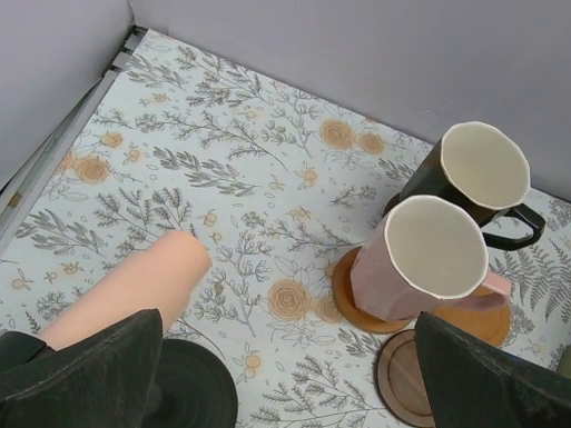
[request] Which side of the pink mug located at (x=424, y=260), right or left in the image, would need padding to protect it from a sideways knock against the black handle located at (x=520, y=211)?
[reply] right
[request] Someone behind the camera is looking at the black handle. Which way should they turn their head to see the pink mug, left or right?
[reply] left
